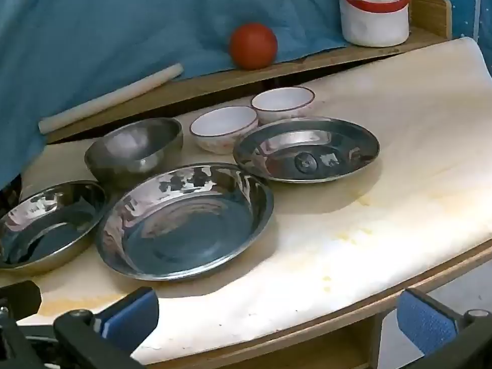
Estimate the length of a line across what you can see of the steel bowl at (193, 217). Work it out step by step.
True size ~ 14.7 cm
Opposite edges: (98, 251), (272, 193)
Apparent size = sqrt((272 - 98)**2 + (251 - 193)**2) = 183 px
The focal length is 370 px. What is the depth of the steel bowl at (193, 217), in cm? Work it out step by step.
Distance from the camera = focal length * true size / apparent size = 370 * 14.7 / 183 = 29.7 cm
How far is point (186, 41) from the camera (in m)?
0.513
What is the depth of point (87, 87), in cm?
46.7
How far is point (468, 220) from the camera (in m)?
0.250
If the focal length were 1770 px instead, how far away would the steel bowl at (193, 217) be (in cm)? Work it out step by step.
Distance from the camera = focal length * true size / apparent size = 1770 * 14.7 / 183 = 142.2 cm
